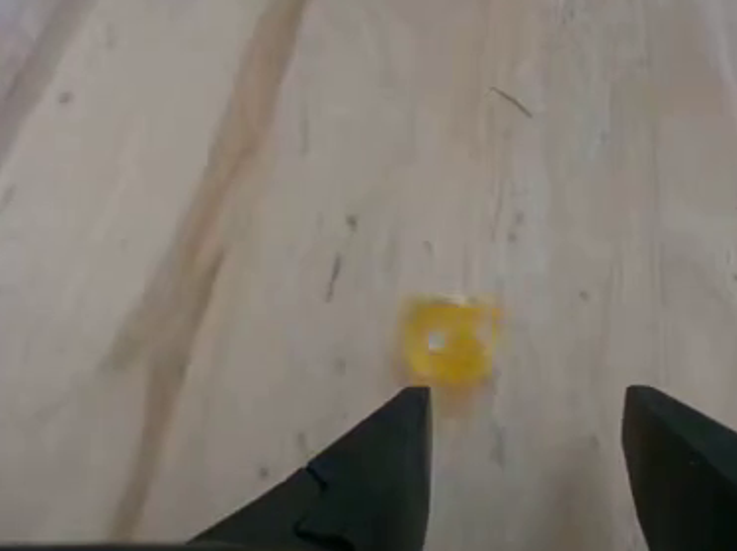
TCP correction for the small yellow die (centimeters; use signs: + is right and up) = [-1.3, 0.4]
forward gap from the fingertips along the tool axis to the small yellow die (centimeters) = 2.0
